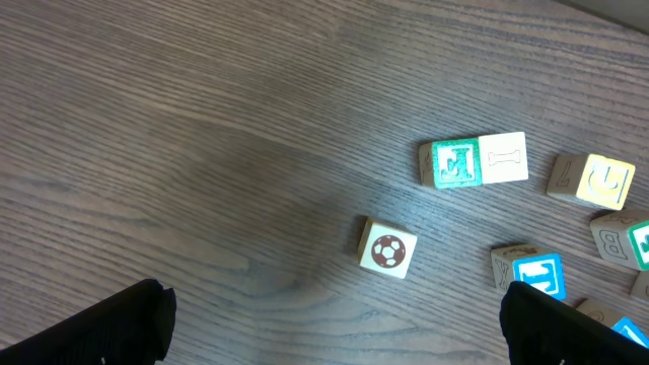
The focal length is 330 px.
The Euclidean distance from the ball-marked cube at 386,247 to the green-faced cube at 449,157 measures 7.0 cm.
A grasp on the ball-marked cube at 386,247 requires a jaw opening of about 3.3 cm.
